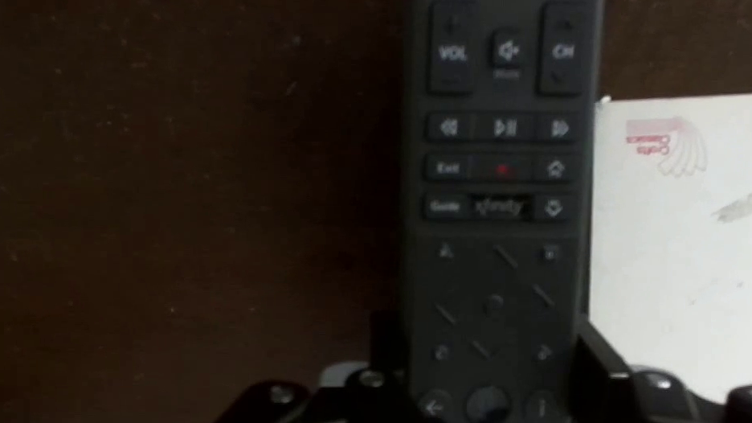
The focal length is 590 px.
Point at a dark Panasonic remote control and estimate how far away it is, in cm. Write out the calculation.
Location: (501, 40)
Edges: (405, 224), (589, 233)
Size in pixels = sqrt((589 - 405)^2 + (233 - 224)^2) = 184 px
Actual size ≈ 4.4 cm
Distance from the camera = focal length * actual size / size in pixels = 590 * 4.4 / 184 = 14.1 cm
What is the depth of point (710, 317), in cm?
20.6
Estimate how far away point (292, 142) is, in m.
0.19
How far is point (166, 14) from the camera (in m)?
0.18
